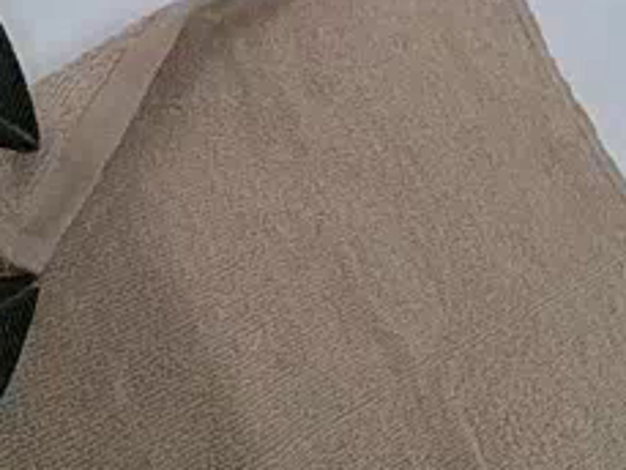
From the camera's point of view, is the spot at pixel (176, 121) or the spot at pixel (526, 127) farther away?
spot at pixel (526, 127)
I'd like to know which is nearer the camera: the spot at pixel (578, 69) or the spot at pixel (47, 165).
spot at pixel (47, 165)
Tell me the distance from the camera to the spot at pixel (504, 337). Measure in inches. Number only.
10.5
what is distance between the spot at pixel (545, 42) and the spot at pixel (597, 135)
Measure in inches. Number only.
2.3
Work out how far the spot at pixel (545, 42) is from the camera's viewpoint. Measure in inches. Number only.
13.5
